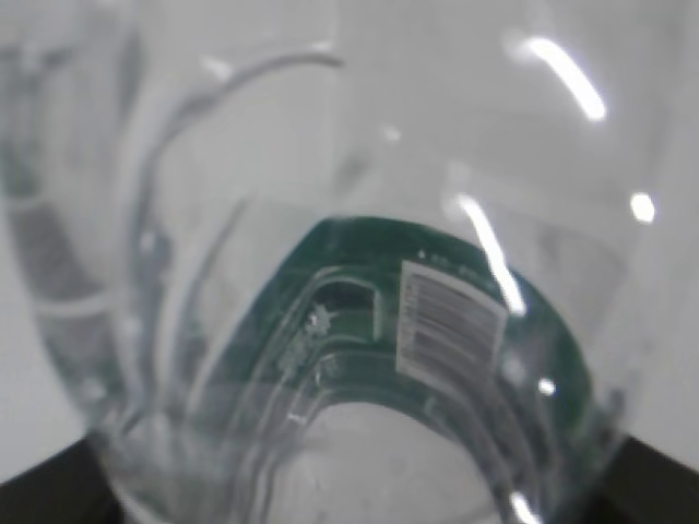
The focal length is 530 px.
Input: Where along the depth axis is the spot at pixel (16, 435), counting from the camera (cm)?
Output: 33.3cm
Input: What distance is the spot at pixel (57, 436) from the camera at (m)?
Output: 0.347m
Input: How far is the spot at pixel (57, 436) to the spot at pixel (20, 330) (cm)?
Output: 7.5cm
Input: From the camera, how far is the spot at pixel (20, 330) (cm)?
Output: 32.8cm
